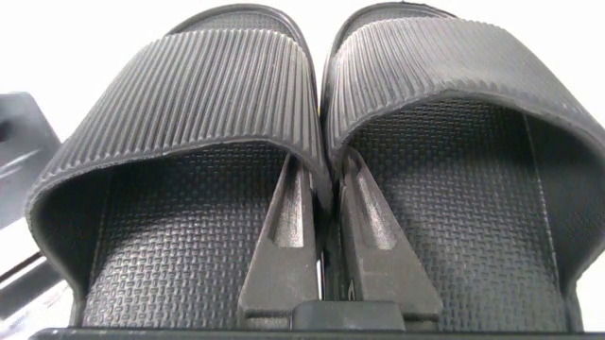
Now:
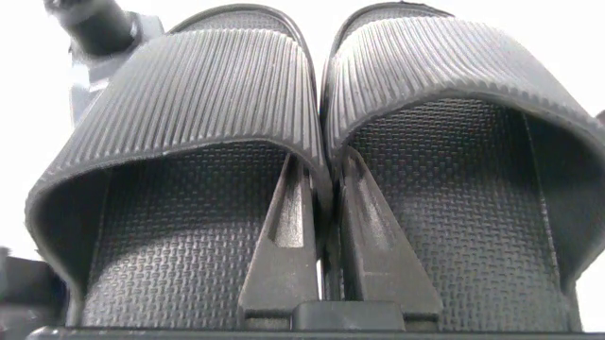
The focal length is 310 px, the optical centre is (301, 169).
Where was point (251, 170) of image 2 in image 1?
moved
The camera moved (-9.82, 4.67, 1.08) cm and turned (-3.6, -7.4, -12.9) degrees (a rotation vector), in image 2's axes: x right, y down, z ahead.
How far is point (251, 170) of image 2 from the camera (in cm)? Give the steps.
In image 1: it moved, so can't triangulate
Depth by eye ~ 11.4 cm
